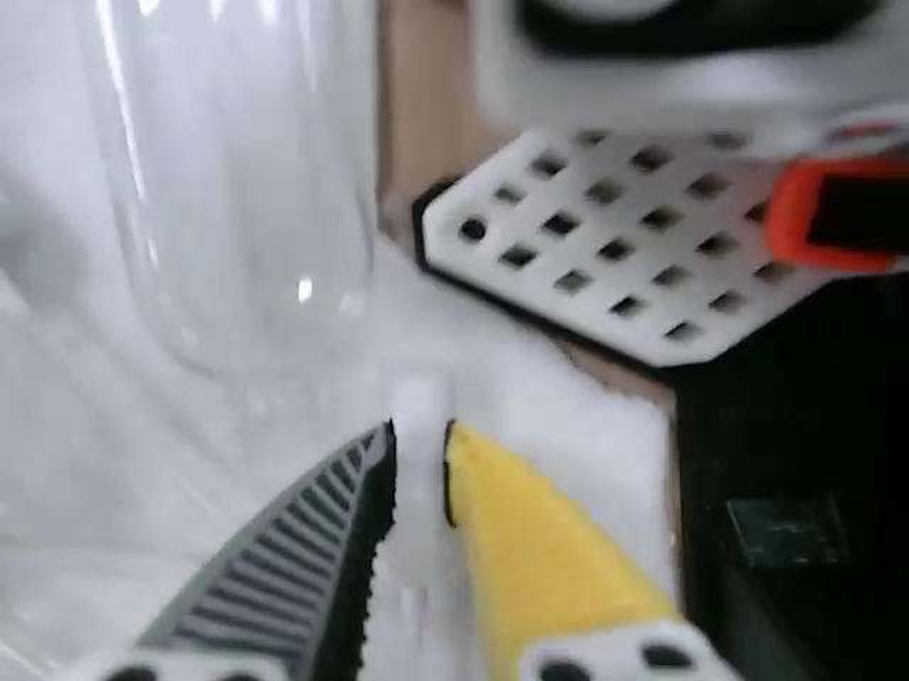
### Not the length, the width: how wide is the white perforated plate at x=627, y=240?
Probably around 0.034 metres.

